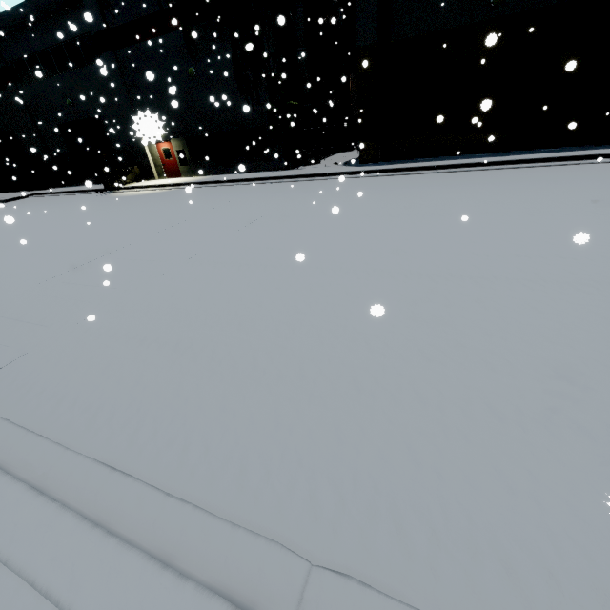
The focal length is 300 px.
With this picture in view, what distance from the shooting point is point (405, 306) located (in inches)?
175

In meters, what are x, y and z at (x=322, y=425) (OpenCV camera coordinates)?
(0.17, 1.14, 2.88)

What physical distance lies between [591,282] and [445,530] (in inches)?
173

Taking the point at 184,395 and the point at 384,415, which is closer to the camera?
the point at 384,415

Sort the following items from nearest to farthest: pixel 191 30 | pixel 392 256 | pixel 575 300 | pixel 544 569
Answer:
pixel 544 569, pixel 575 300, pixel 392 256, pixel 191 30

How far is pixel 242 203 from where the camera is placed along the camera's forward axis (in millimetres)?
12477

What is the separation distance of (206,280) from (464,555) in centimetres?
556

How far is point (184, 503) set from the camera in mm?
2336

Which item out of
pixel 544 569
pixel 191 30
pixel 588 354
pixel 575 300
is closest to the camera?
pixel 544 569

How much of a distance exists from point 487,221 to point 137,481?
8101 mm

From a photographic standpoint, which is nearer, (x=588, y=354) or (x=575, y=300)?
(x=588, y=354)

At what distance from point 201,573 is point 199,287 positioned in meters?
4.66

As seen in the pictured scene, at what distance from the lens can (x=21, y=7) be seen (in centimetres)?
1945

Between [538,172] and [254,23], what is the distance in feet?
48.4

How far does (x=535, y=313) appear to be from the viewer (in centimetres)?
395

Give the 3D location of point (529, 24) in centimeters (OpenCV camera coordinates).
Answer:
(889, -1112, 1209)

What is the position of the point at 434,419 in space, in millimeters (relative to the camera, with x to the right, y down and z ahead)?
(1179, 1048, 2783)

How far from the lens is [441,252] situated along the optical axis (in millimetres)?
5984

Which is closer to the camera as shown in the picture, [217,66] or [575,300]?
[575,300]

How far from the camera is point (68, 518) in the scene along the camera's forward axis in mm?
2115

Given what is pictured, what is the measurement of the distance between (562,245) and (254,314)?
571 cm

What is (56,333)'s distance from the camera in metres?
5.01

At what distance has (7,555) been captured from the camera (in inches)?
77.5
